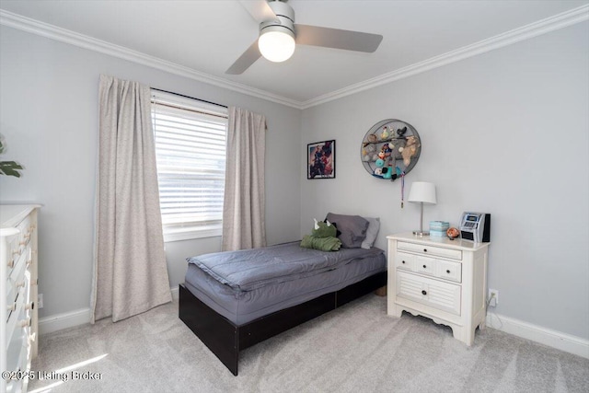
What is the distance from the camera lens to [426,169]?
2.85m

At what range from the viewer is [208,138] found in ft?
10.5

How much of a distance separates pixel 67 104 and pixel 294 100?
2647 millimetres

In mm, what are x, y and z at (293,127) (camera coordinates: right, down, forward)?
(-21, -1039, 4090)

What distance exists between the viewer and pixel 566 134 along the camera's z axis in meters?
2.08

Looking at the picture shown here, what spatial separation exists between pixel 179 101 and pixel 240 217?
1.48 meters

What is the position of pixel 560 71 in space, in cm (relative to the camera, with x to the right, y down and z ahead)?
(206, -97, 211)

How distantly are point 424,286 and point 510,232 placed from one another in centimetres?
86

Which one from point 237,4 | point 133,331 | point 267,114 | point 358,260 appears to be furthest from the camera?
point 267,114

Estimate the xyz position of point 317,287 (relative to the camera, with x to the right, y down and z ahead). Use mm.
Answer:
(192, 777, 2316)

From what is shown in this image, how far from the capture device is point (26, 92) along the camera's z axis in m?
2.17

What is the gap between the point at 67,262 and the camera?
236 cm

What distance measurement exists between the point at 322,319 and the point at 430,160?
192 centimetres

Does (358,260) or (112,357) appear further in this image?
(358,260)

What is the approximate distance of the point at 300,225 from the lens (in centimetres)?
422

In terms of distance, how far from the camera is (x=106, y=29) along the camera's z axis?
226 centimetres

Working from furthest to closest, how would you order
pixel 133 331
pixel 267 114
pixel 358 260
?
1. pixel 267 114
2. pixel 358 260
3. pixel 133 331

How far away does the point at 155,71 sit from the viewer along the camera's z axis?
110 inches

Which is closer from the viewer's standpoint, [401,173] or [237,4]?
[237,4]

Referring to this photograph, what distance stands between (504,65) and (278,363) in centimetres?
303

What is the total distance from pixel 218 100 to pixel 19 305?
263cm

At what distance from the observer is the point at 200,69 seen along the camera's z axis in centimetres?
299
